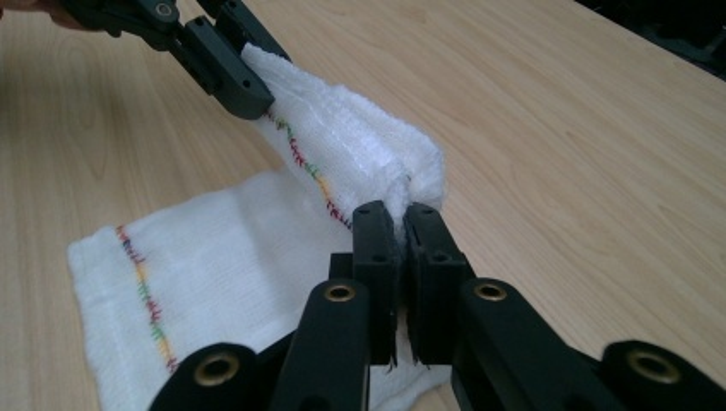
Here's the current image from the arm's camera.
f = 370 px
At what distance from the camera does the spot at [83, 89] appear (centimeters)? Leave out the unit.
26.6
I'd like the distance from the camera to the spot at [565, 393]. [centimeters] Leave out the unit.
4.8
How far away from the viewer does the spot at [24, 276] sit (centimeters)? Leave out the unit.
17.9
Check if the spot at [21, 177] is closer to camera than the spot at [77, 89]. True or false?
true
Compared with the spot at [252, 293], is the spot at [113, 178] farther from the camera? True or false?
true
